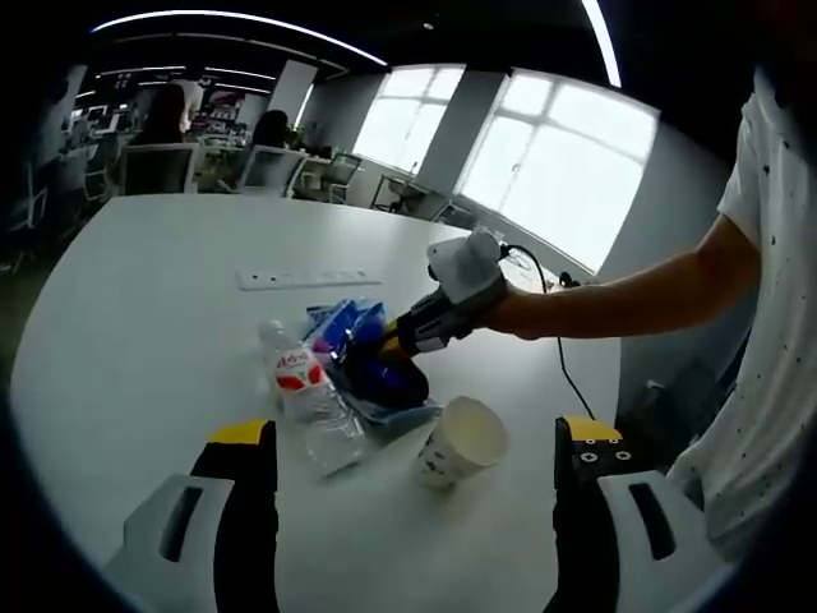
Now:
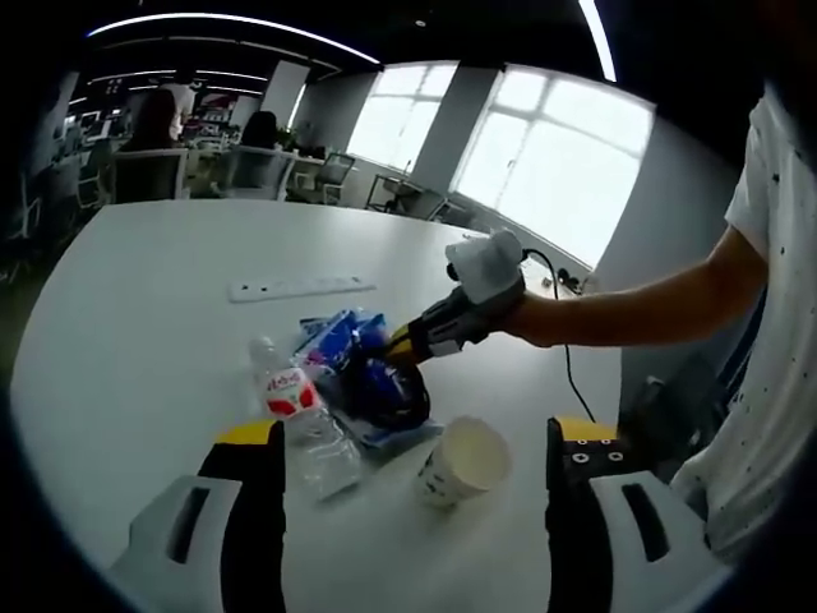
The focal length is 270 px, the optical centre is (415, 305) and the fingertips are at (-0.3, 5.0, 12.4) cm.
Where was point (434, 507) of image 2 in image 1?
[433, 488]
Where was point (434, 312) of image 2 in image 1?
[422, 306]
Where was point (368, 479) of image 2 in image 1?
[372, 456]
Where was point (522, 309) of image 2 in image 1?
[505, 304]
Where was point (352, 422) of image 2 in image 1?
[357, 401]
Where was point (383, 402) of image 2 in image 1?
[382, 387]
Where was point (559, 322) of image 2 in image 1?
[545, 315]
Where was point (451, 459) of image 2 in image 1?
[451, 436]
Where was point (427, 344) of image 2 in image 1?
[414, 341]
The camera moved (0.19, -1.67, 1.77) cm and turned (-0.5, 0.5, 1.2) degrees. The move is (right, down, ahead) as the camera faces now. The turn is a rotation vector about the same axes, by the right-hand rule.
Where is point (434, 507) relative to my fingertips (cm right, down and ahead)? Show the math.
In image 1: (433, 488)
Lens distortion: too large to triangulate
Depth by eye: about 20.8 cm
Right of the camera: about 1.8 cm
Down from the camera: about 19.7 cm
From the fingertips = (right, down, depth) - fingertips = (1.8, 19.7, 20.8) - (-0.3, 5.0, 12.4) = (2.1, 14.7, 8.4) cm
Between the fingers? no
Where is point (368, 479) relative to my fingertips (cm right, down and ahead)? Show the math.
In image 1: (372, 456)
Lens distortion: too large to triangulate
Depth by eye: about 21.5 cm
Right of the camera: about -4.5 cm
Down from the camera: about 16.6 cm
From the fingertips = (right, down, depth) - fingertips = (-4.5, 16.6, 21.5) - (-0.3, 5.0, 12.4) = (-4.2, 11.6, 9.1) cm
Between the fingers? no
